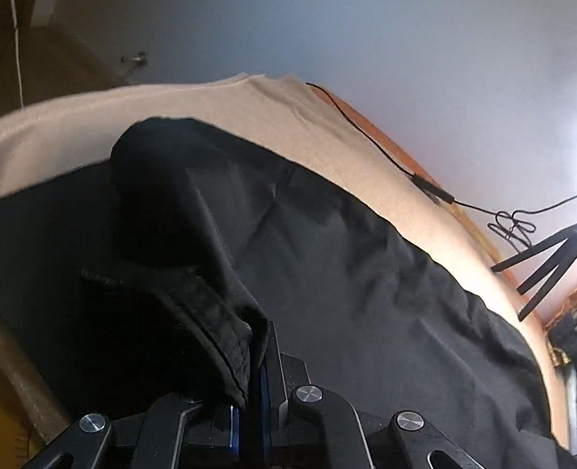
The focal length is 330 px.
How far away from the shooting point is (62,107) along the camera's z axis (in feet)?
0.544

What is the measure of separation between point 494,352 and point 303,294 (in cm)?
17.1

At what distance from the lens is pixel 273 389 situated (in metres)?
0.078

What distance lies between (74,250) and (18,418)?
2.80 inches

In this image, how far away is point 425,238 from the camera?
0.295m

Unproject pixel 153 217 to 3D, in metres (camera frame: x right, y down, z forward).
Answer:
(-0.050, -0.007, 0.113)

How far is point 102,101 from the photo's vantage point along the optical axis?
18.9cm

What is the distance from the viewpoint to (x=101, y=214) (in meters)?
0.123

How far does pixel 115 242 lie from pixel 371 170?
26.2cm

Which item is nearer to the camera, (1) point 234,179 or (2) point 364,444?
(2) point 364,444

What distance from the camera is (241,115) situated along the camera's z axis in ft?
0.847

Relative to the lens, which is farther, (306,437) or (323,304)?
(323,304)

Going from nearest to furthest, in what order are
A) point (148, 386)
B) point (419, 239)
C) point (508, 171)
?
point (148, 386)
point (419, 239)
point (508, 171)

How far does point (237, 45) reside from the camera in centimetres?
54.7

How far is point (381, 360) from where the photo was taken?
0.155 metres

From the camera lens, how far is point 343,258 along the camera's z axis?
0.608 ft

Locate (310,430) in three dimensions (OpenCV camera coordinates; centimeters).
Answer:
(0.6, 4.6, 6.7)

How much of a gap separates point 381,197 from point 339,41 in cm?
33.7

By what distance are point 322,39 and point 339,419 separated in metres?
0.559

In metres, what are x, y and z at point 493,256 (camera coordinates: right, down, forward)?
(0.305, 0.029, 0.412)

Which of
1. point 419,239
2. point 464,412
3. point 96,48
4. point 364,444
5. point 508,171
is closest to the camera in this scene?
point 364,444

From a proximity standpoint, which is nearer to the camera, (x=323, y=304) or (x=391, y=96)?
(x=323, y=304)
